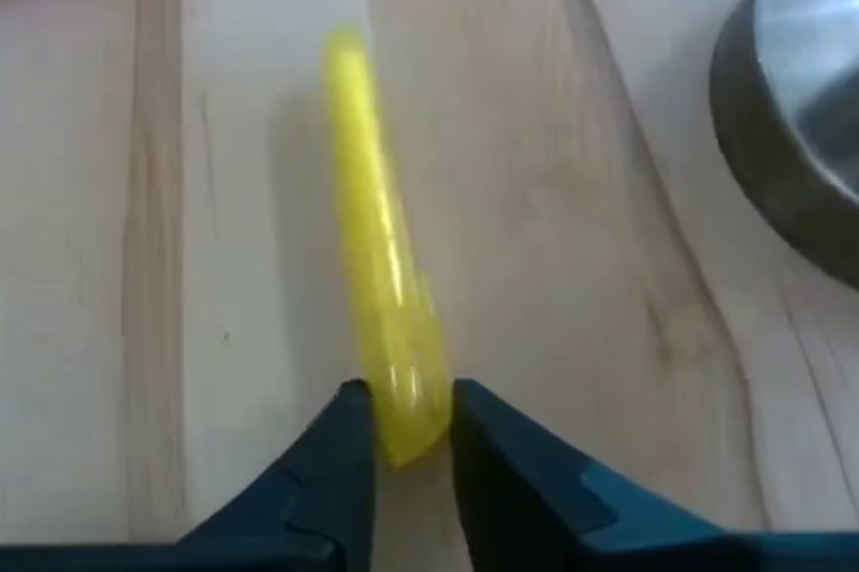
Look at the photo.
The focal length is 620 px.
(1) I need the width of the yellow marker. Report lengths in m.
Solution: 0.011 meters
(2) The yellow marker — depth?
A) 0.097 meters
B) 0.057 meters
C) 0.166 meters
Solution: A
